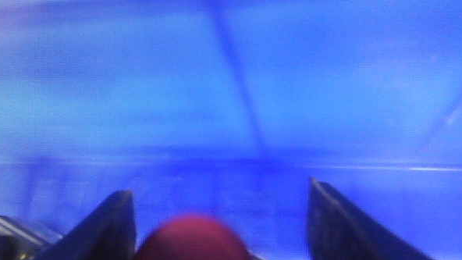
Distance from the claw tips to the dark red button at 192,258 is estimated at 0.020 meters.
